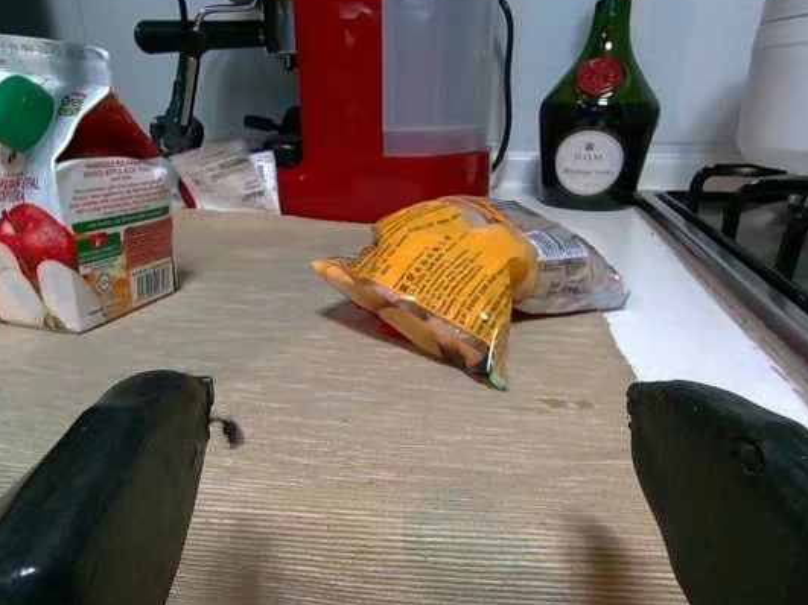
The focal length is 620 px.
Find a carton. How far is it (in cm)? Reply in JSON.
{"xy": [60, 189], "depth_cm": 23.9}
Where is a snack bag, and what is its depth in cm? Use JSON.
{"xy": [454, 274], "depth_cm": 22.9}
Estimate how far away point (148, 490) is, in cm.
7.3
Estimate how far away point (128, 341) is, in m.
0.248
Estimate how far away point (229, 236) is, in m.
0.424
